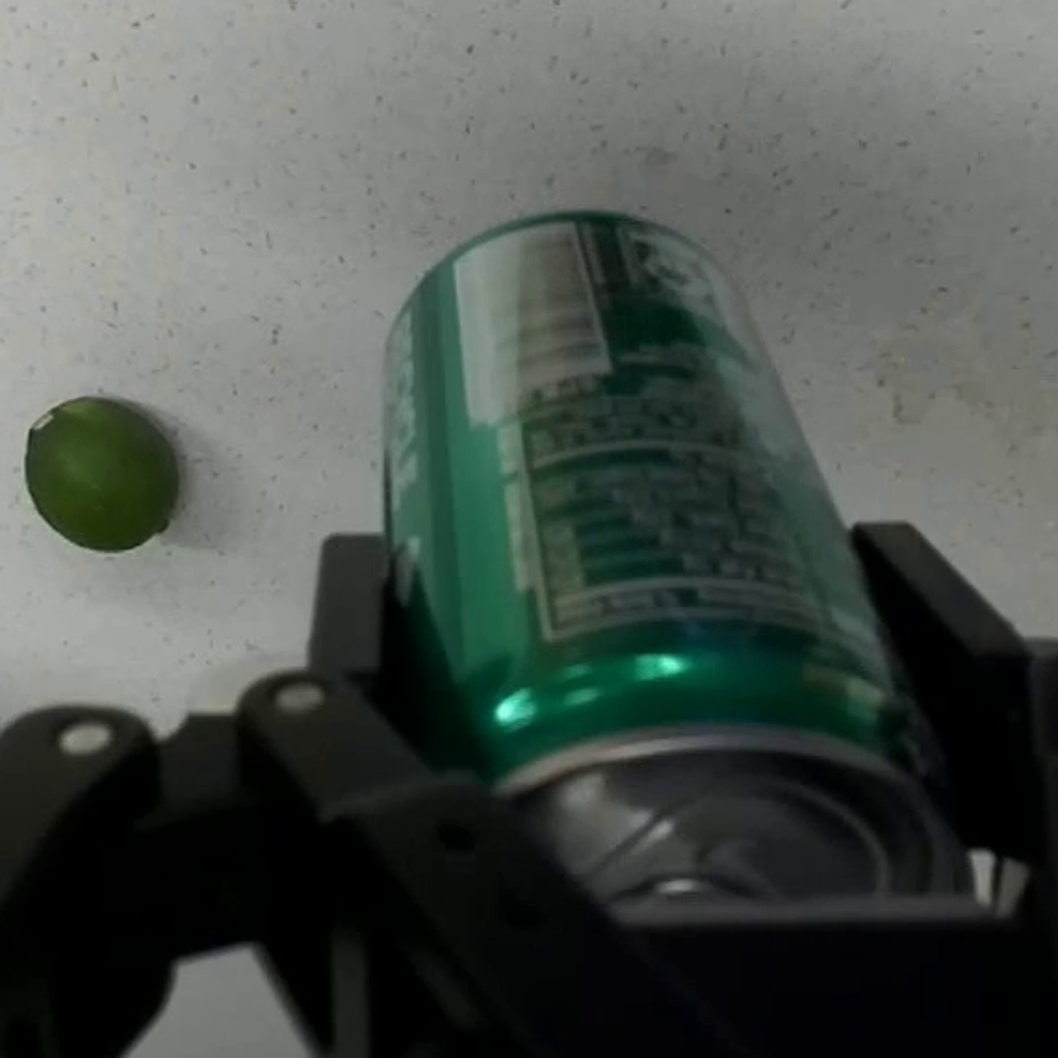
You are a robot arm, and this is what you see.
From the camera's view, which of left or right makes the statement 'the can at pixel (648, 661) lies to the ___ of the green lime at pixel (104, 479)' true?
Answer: right
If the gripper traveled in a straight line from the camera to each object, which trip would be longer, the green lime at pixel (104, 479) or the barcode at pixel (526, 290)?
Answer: the green lime
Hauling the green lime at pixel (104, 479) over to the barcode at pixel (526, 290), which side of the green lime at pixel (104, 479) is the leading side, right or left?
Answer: right
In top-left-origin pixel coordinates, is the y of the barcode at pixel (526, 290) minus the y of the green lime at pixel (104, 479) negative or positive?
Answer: negative
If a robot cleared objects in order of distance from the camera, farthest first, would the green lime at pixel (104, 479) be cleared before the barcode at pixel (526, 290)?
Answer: yes
